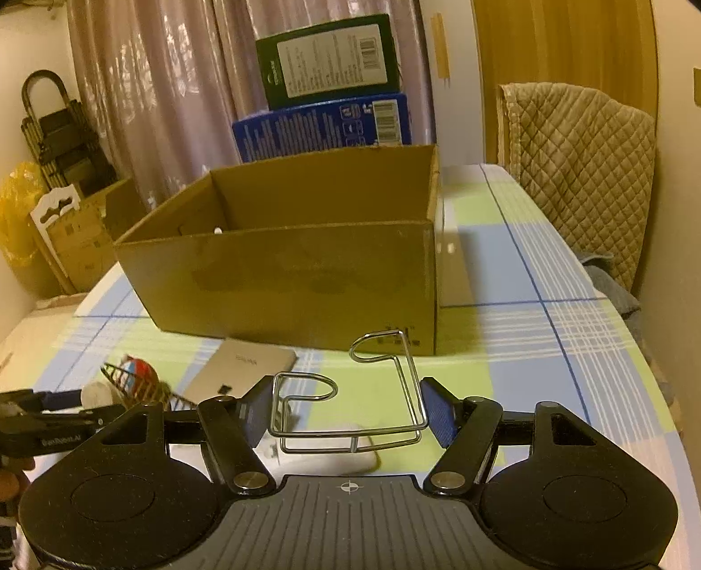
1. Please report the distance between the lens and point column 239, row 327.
around 32.2 centimeters
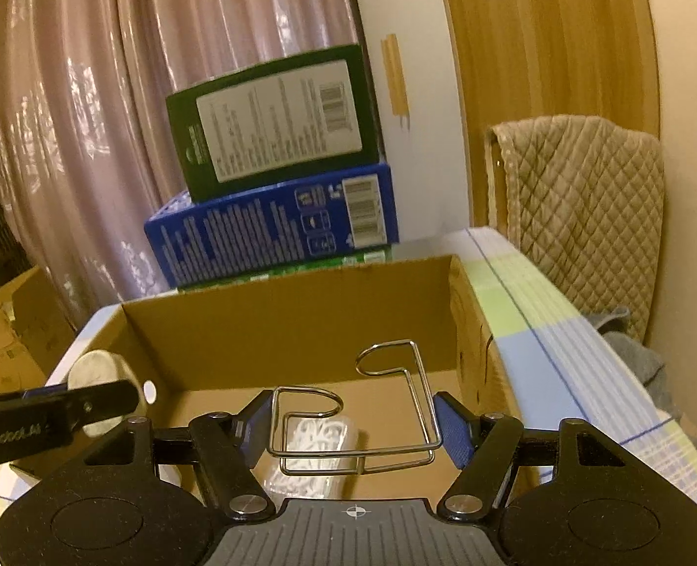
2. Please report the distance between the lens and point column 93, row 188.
around 125.8 centimeters
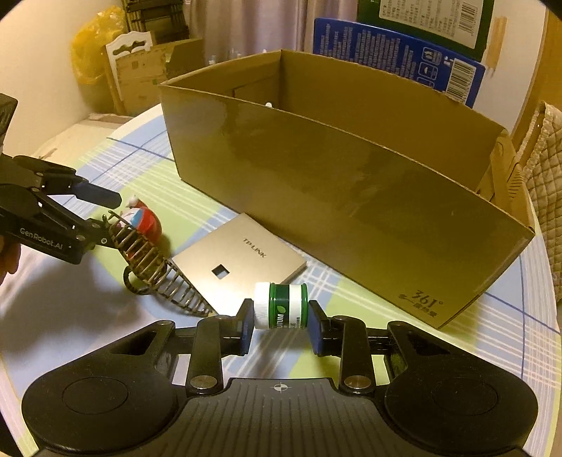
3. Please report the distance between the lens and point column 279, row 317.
around 13.8 centimeters
